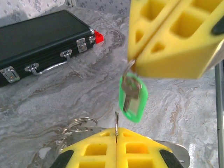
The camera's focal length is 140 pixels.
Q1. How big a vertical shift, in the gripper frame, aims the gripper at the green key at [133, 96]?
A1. 1 inch up.

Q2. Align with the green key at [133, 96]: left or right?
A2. Right.

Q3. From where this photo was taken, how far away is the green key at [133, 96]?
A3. About 3 inches.

